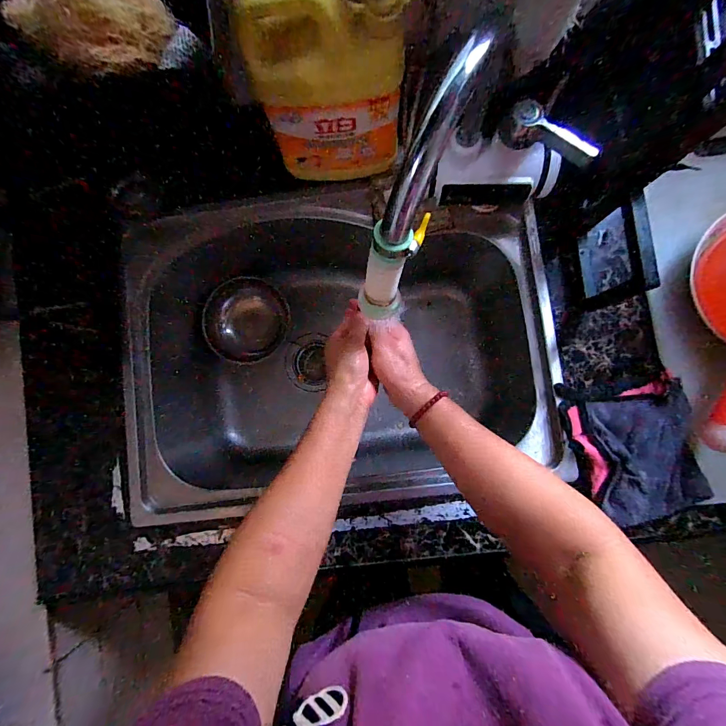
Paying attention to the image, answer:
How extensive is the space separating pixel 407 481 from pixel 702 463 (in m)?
0.346

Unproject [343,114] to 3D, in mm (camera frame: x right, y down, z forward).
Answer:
(-21, -256, 378)

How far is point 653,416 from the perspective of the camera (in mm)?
437

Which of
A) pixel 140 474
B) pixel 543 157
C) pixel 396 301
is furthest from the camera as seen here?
pixel 140 474

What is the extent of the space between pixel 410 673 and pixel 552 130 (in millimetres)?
447

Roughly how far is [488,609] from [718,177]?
2.058ft

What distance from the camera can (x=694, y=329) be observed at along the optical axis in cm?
43.1

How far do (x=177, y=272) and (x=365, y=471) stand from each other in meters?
0.410

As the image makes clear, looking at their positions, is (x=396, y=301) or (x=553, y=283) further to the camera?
(x=553, y=283)

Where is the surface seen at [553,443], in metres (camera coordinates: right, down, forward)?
(0.240, 0.101, 0.462)

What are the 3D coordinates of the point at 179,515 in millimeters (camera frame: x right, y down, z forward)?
(-257, 213, 513)

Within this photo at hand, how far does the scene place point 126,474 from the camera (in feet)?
1.606

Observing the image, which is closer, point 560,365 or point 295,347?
point 560,365

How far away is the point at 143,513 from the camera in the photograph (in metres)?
0.483

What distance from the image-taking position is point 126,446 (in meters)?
0.490

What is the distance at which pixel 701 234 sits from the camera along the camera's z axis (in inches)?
17.06

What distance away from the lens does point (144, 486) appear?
0.489 meters

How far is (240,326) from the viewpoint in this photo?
64.6 centimetres

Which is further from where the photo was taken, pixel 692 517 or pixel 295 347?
pixel 295 347

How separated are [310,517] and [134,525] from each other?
0.299 m

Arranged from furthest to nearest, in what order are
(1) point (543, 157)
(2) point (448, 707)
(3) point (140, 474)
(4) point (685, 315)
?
(3) point (140, 474)
(4) point (685, 315)
(1) point (543, 157)
(2) point (448, 707)

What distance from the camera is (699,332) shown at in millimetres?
428

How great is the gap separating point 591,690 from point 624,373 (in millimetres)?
367
